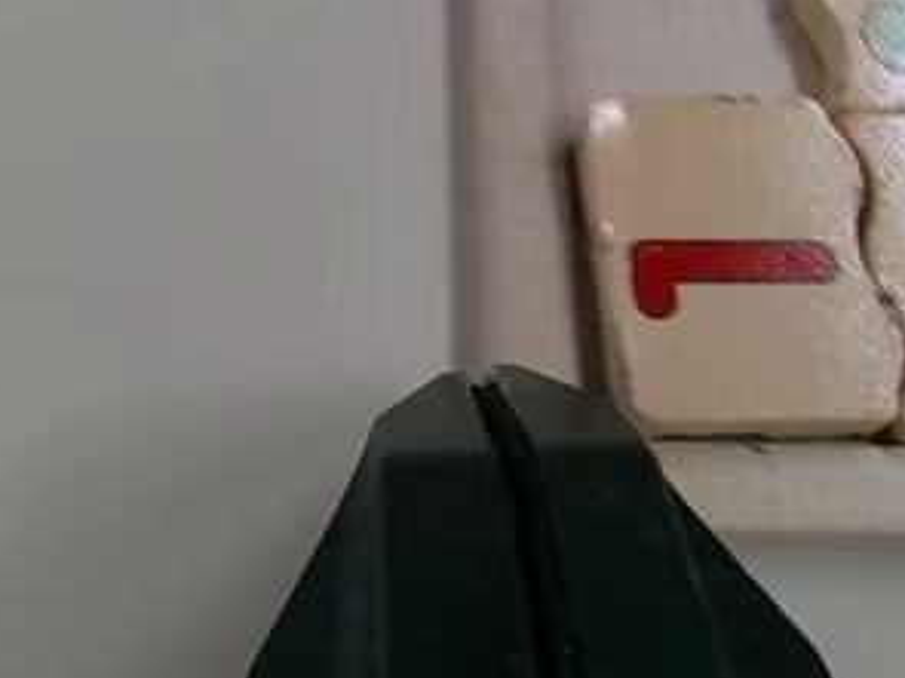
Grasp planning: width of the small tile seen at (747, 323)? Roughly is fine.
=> About 0.03 m.
